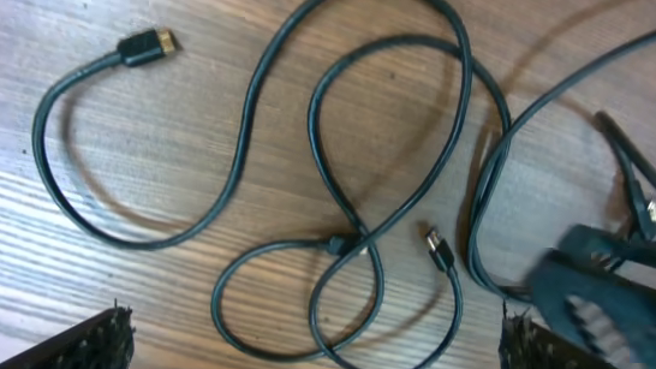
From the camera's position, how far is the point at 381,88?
0.23m

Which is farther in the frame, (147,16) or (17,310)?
(17,310)

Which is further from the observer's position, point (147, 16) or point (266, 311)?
point (266, 311)

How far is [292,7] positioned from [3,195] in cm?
20.0

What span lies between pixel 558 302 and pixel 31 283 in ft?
0.97

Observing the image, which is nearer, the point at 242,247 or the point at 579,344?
the point at 579,344

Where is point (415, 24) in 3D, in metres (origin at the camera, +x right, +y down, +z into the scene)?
(0.050, -0.091, 0.224)

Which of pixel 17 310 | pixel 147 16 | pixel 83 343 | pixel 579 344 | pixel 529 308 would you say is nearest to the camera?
pixel 83 343

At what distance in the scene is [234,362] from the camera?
29.3cm

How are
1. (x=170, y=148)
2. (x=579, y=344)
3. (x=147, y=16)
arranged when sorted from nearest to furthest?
(x=579, y=344) < (x=147, y=16) < (x=170, y=148)

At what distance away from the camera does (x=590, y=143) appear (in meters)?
0.27

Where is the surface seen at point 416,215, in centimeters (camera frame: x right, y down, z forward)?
(6.1, 2.2, 26.9)

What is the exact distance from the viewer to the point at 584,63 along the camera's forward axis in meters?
0.25

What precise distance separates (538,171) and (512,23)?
101mm

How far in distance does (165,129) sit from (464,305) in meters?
0.25

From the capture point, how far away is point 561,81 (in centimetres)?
24.9

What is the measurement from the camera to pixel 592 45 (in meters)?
0.24

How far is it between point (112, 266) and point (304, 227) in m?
0.13

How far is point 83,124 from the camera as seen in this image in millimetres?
218

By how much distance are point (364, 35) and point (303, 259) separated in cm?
14.8

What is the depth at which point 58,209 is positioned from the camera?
0.23m

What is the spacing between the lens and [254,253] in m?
0.26

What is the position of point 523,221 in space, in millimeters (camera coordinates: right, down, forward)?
(142, 27, 283)
